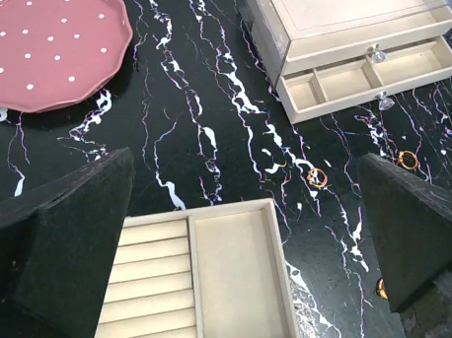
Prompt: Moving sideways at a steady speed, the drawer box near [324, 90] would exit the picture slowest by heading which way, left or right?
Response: Left.

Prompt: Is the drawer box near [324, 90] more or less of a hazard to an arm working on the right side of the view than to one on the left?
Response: More.

